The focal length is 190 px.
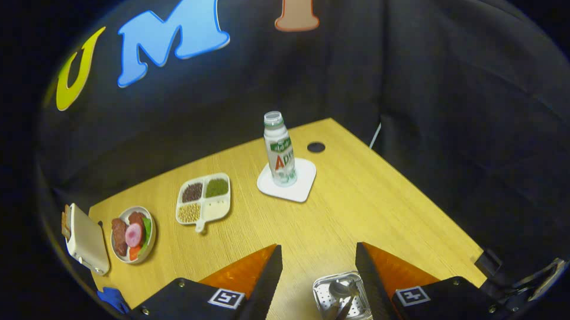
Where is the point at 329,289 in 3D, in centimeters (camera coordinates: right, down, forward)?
(6.1, 23.6, 23.7)

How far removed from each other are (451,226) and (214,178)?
2.029 feet

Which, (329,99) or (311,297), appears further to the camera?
(329,99)

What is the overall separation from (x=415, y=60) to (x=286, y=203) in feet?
2.302

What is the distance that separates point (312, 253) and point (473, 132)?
0.660 m

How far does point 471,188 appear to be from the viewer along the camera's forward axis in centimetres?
47.3

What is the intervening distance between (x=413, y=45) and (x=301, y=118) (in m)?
0.531

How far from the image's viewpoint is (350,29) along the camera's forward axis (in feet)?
1.614

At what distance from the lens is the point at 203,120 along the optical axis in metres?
0.537

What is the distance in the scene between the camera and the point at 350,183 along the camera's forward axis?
461 millimetres

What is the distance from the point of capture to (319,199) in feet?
1.414

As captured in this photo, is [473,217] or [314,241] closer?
[314,241]

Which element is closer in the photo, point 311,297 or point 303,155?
point 311,297

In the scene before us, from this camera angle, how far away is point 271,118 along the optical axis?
384 millimetres

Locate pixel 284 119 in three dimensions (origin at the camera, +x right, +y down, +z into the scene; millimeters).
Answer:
(-5, -158, 655)

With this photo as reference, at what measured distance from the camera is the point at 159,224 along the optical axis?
1.350 ft

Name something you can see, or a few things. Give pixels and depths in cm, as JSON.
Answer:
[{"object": "white coaster", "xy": [301, 188], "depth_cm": 45.9}]

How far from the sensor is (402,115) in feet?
2.230
